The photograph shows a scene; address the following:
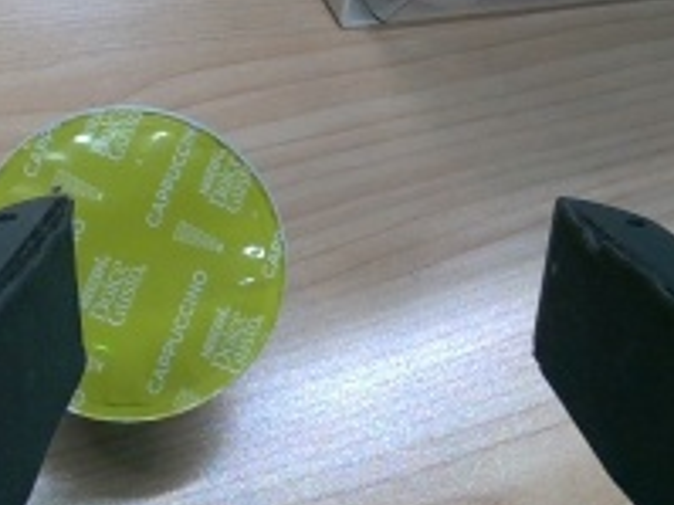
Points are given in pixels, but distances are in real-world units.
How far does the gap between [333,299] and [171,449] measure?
51mm

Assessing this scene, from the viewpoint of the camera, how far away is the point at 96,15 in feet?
0.65

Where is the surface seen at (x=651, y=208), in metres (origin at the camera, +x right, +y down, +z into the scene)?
(0.088, -0.012, 0.217)

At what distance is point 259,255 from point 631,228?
0.06 meters

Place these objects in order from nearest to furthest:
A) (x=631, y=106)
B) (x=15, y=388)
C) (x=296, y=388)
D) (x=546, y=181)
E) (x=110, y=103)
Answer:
1. (x=15, y=388)
2. (x=296, y=388)
3. (x=110, y=103)
4. (x=546, y=181)
5. (x=631, y=106)

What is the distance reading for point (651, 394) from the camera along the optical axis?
8.5cm

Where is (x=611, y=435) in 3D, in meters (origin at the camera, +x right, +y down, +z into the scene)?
(0.033, 0.023, 0.094)

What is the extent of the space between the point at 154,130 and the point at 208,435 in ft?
0.20

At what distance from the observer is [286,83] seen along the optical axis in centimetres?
20.4

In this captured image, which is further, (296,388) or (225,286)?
(296,388)

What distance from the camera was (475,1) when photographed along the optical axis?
226 millimetres

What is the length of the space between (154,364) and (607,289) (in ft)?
0.22

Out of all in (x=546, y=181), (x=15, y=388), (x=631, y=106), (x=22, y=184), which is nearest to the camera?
(x=15, y=388)

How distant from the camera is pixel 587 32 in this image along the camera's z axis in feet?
0.85

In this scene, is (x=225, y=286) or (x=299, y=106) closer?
(x=225, y=286)

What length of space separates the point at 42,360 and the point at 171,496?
0.06 metres

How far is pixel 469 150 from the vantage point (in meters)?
0.21

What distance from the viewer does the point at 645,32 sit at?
0.27m

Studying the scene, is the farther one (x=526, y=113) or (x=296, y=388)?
(x=526, y=113)

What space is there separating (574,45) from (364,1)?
7.6cm

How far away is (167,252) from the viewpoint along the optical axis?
4.85 inches

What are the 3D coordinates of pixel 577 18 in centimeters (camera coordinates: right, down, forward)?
(8.1, -8.0, 26.1)

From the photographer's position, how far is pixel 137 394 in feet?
0.37
